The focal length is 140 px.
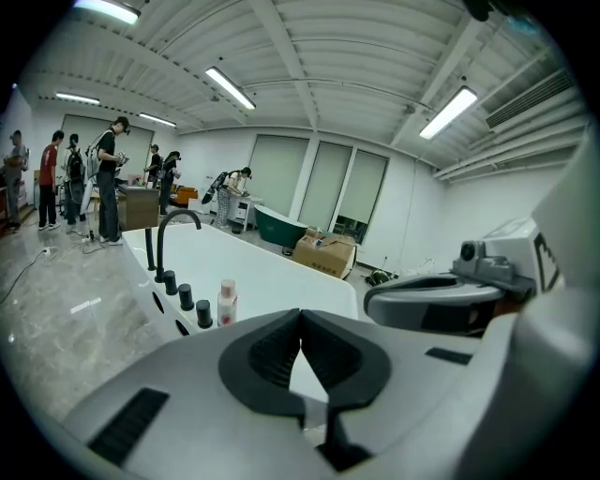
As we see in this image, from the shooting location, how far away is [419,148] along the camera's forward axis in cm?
229.8

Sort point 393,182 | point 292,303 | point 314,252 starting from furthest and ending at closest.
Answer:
point 393,182 → point 314,252 → point 292,303

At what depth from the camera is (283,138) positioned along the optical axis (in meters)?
3.38

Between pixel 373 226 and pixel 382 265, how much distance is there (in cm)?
100.6

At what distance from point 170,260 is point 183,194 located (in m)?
4.33

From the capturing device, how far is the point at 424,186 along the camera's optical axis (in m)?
2.63

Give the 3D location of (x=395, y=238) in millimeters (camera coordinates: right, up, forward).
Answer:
(2298, 31, 3016)

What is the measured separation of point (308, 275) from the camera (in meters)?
0.99

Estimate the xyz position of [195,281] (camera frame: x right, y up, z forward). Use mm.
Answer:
(-971, -393, 1128)

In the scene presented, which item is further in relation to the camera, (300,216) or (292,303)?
(300,216)

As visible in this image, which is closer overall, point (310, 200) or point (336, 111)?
point (336, 111)

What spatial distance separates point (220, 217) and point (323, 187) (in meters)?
2.61

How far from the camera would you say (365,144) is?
2832mm

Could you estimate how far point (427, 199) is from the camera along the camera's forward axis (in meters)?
2.65

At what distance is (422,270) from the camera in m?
2.38

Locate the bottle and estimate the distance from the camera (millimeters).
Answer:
[227, 303], 281 millimeters

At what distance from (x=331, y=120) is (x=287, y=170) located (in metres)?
1.63

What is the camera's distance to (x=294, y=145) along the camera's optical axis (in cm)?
334.3
